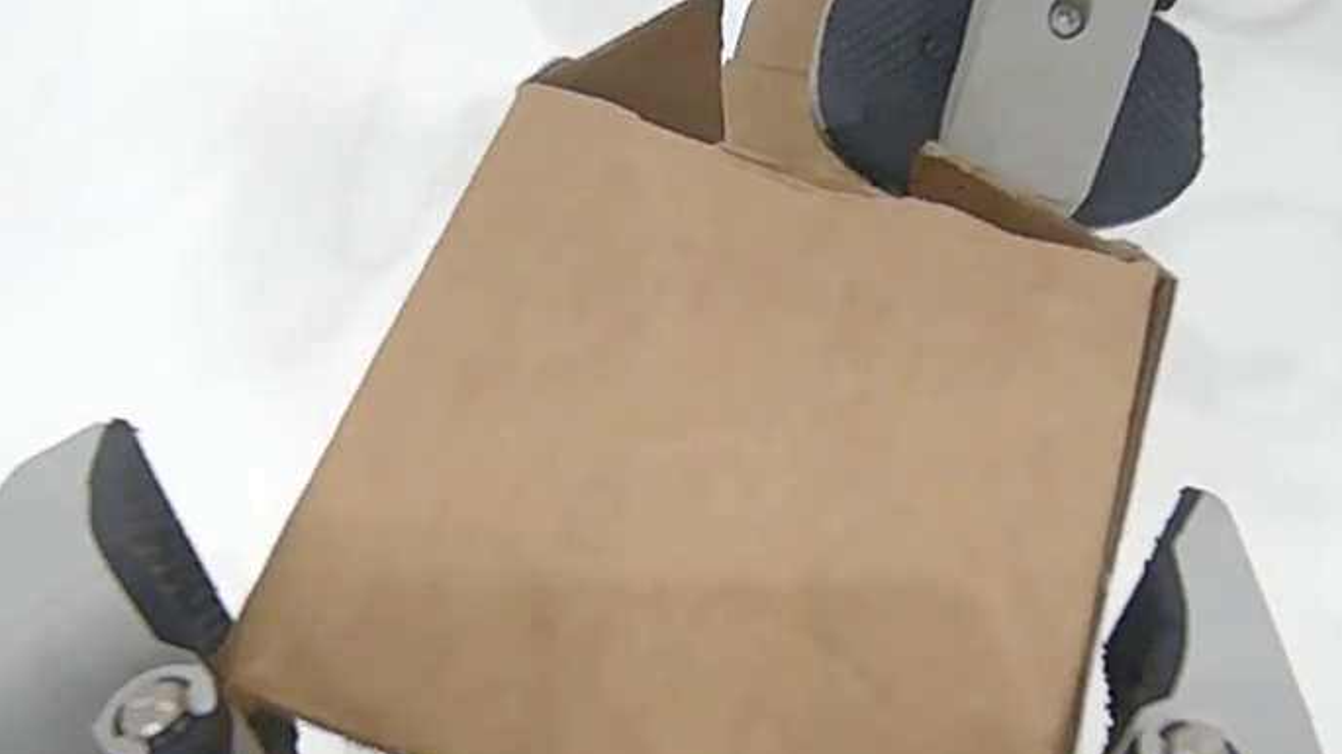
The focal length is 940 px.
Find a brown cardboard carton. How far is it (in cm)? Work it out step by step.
Location: (712, 512)
Edges: (410, 297), (1105, 574)
Span in the image = √((1105 - 410)² + (574 - 297)²) = 748 px
Real span ≈ 7.7 cm
Distance = focal length · real span / span in the image = 940 · 7.7 / 748 = 9.7 cm
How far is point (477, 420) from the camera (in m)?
0.09
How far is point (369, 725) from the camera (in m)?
0.08
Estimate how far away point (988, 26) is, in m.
0.12
